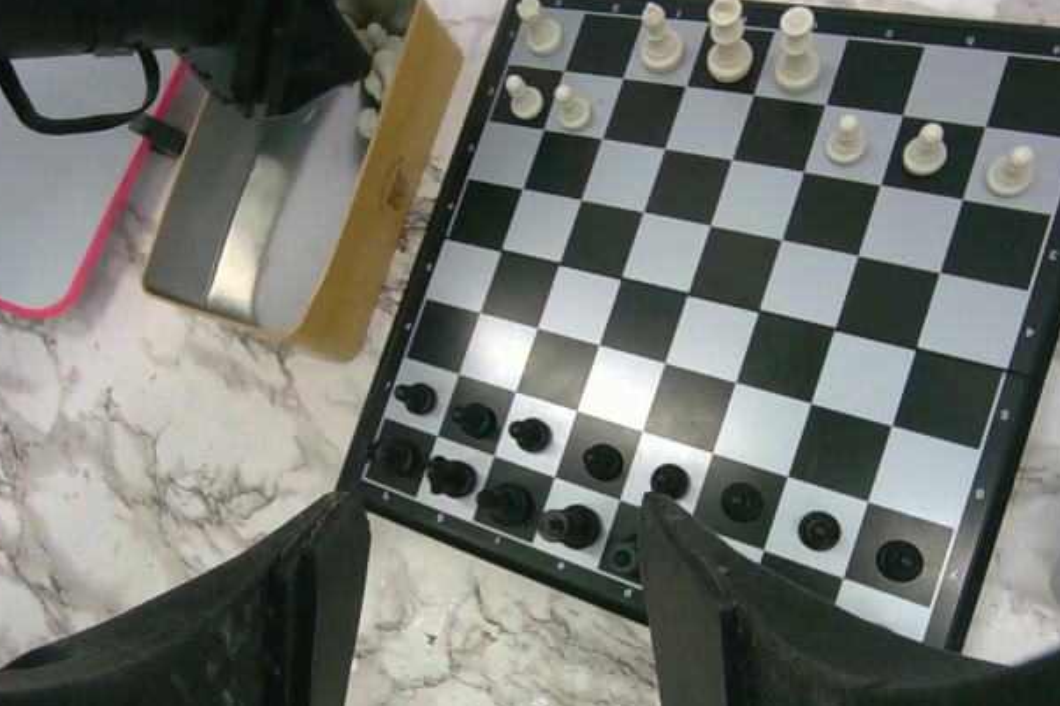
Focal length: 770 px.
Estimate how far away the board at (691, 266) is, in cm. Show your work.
True span ≈ 27.9 cm
Edge pixels: (442, 190), (1043, 375)
Span in the image = √((1043 − 442)² + (375 − 190)²) = 629 px
Distance from the camera = focal length × true span ÷ span in the image = 770 × 27.9 ÷ 629 = 34.2 cm
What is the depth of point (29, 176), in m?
0.45
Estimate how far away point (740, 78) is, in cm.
34.5
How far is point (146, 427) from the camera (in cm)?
45.8
